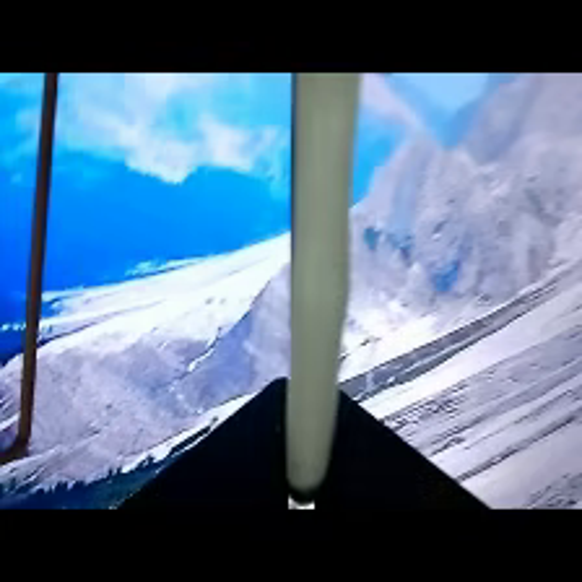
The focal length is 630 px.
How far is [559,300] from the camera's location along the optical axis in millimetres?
390

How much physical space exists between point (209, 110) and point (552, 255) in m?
0.23

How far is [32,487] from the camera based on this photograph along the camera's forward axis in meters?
0.38

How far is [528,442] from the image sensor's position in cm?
39.6

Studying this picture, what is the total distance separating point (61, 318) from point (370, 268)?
19.0 centimetres

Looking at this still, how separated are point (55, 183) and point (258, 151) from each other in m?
0.12

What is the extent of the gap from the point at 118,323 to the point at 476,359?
0.22m

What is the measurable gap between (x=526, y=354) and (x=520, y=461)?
0.07 meters

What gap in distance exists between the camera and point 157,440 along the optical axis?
0.39m

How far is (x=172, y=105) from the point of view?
368 mm

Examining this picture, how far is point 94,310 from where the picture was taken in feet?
1.24

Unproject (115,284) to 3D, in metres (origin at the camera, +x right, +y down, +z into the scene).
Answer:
(-0.096, -0.009, 0.375)

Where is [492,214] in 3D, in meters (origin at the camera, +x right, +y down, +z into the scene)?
(0.134, -0.052, 0.384)

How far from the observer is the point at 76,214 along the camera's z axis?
368mm

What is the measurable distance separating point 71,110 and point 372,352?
230 mm

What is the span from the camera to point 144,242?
14.69 inches

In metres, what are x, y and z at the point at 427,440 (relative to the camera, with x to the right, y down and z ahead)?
(0.096, 0.089, 0.392)

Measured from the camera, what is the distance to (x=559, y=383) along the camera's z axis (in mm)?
395
